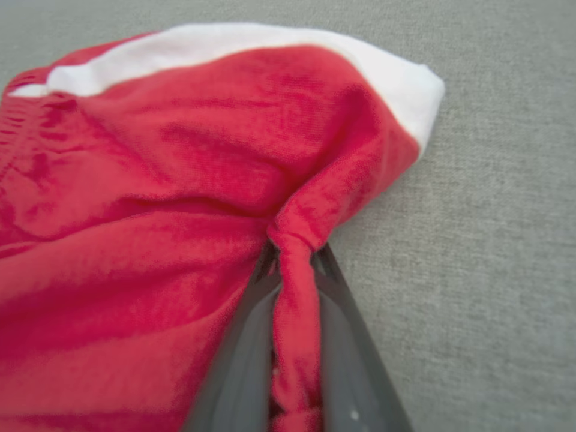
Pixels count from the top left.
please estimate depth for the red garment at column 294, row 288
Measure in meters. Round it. 0.07 m.
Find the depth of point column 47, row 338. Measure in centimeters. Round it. 8 cm.
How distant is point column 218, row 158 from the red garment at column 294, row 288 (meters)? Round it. 0.04 m.
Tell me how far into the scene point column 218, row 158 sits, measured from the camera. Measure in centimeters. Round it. 8 cm.
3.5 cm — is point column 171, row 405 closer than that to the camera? No.
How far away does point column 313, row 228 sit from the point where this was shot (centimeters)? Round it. 8 cm.
